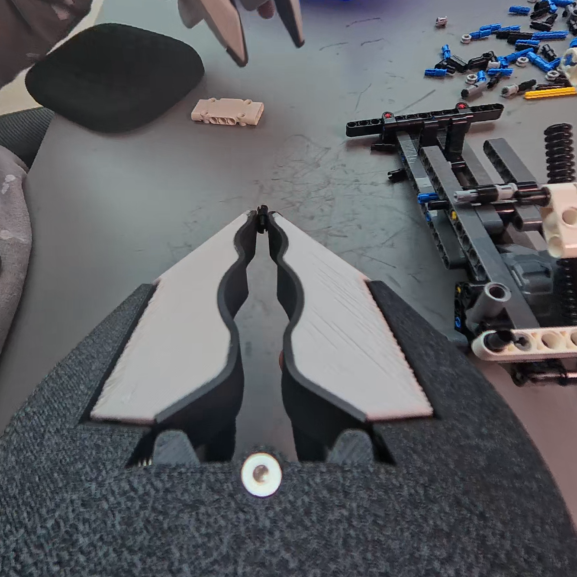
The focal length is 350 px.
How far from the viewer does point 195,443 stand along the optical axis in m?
0.076

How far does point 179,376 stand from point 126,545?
0.028 meters

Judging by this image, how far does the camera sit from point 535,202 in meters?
0.113

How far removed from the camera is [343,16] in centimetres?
32.8

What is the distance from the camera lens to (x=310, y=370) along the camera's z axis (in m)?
0.075

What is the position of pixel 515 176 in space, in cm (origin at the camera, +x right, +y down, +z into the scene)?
(10.5, -5.4, 16.6)

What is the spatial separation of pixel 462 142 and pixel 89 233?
0.815 feet

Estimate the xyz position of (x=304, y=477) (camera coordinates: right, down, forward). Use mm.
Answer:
(2, 27, 55)

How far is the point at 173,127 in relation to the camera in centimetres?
27.2

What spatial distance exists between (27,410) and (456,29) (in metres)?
0.397

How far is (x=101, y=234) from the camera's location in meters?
0.227

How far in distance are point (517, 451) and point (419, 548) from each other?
2.7cm

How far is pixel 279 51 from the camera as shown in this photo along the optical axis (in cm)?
30.9

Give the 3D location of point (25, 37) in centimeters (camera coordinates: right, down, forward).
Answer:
(-23.9, -22.7, 27.4)

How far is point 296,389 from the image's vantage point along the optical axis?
7.4cm

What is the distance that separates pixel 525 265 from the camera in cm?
13.3
